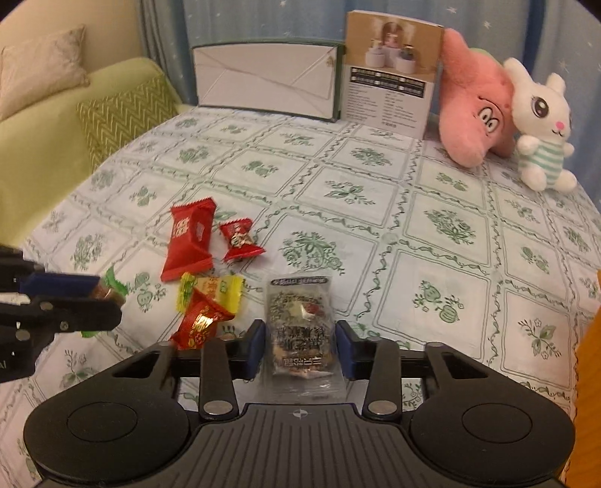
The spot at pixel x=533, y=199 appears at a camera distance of 27.3 cm.
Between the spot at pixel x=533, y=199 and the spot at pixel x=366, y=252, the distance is 27.8 cm.
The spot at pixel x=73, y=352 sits 15.1 cm from the camera.
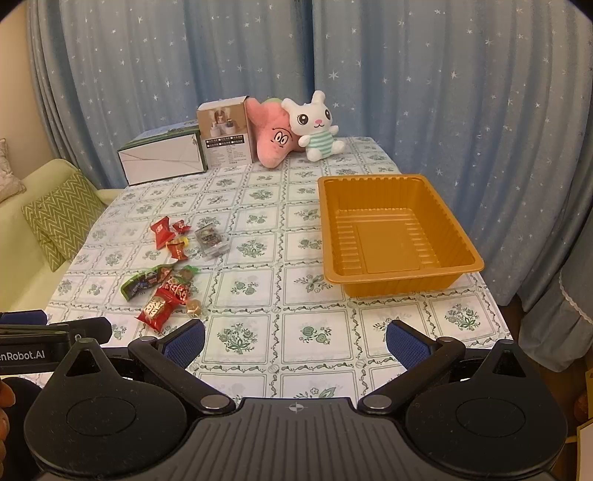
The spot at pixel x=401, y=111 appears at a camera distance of 81.0 cm.
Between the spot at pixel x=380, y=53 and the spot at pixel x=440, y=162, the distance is 44.6 cm.
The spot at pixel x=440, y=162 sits 87.3 cm from the camera.
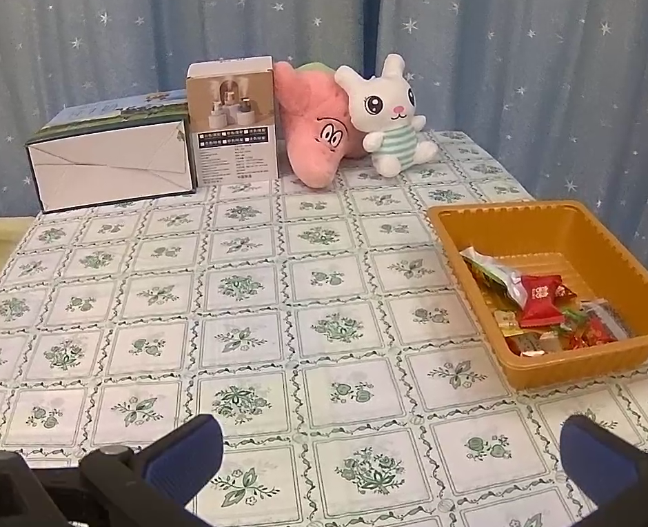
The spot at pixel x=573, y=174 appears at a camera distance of 105.0 cm.
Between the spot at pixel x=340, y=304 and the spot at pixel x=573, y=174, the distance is 76.8 cm.
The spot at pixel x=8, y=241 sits 116.4 cm from the camera.
